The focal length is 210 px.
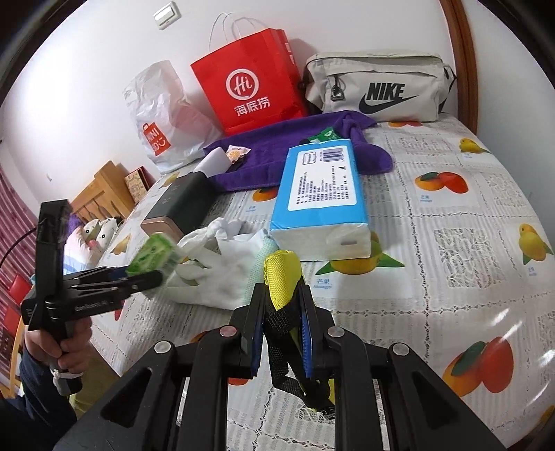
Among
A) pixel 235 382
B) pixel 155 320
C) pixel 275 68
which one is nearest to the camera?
pixel 235 382

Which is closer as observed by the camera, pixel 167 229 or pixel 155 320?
pixel 155 320

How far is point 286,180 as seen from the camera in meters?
0.235

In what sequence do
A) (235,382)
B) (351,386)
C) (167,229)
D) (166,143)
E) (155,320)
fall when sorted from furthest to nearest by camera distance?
(166,143) > (167,229) > (155,320) > (235,382) > (351,386)

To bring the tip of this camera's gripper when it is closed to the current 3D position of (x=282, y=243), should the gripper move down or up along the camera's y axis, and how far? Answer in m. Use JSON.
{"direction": "up", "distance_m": 0.029}

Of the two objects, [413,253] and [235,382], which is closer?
[235,382]

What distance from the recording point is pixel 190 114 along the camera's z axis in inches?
18.81

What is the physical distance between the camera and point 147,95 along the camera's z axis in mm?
387

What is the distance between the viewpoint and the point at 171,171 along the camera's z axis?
597 mm

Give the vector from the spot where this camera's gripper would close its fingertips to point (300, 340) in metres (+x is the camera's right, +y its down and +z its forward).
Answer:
(0.008, 0.014, -0.036)

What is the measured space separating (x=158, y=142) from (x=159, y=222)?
368 mm

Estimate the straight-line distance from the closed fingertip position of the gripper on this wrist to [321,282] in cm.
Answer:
8.2

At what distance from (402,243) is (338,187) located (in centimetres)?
9.1

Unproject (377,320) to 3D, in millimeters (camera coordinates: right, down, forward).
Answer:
(81, 72, 159)

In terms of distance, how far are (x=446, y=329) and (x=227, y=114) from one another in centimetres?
61.4

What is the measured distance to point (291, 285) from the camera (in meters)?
0.110

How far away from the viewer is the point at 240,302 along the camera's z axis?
0.198 meters

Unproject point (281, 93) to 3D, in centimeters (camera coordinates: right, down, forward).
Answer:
(-0.1, -33.6, 42.2)

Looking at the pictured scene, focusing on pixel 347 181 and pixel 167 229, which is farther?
pixel 167 229

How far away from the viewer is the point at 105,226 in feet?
3.379

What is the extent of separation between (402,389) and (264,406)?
5.71 inches

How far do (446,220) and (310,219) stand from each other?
16.7cm

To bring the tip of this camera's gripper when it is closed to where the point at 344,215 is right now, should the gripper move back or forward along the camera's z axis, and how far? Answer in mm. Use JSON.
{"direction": "forward", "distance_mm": 47}

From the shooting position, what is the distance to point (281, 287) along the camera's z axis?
10.7 cm

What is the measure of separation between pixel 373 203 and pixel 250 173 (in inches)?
7.61

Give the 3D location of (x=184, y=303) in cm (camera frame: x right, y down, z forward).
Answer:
(-12.1, 8.4, 23.8)

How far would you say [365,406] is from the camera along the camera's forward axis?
0.040 meters
